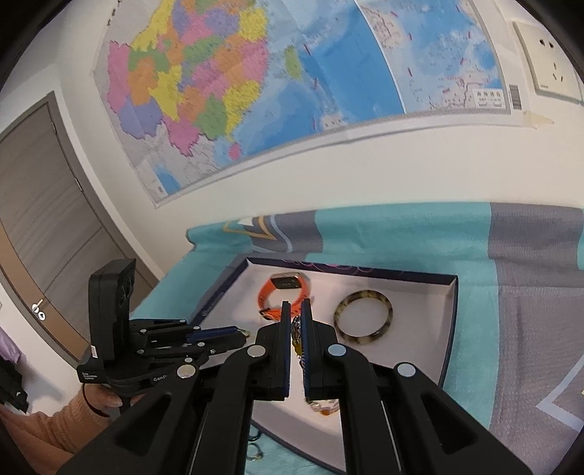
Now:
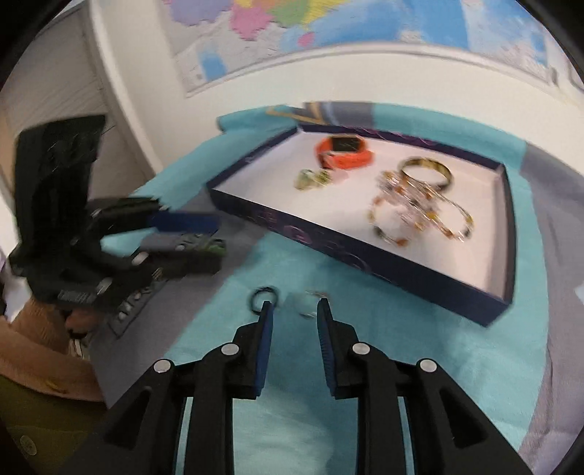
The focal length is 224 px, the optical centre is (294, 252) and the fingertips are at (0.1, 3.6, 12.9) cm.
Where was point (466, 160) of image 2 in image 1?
[410, 282]
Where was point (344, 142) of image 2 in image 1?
[285, 281]
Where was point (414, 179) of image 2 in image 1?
[348, 336]
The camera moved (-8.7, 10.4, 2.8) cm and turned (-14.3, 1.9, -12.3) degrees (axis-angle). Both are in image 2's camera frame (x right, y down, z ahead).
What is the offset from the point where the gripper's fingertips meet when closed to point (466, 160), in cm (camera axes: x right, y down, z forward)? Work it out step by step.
In image 1: (410, 282)
Lens distortion: too large to triangulate
Depth: about 18.2 cm
Right of the camera: about 19.3 cm
Down from the camera: about -10.3 cm
From the fingertips = (right, down, depth) - fingertips = (19.3, -10.3, 18.2) - (0.1, 3.6, 12.9) = (19.2, -13.9, 5.3) cm
Is that point where the fingertips would close? no
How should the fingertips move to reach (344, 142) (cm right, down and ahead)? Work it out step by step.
In image 1: (285, 281)
Lens distortion: too large to triangulate
Depth: about 26.1 cm
Right of the camera: about 6.4 cm
Down from the camera: about -14.2 cm
From the fingertips = (right, down, depth) - fingertips = (6.4, -14.2, 26.1) - (0.1, 3.6, 12.9) = (6.3, -17.8, 13.2) cm
Is that point where the fingertips would close? no
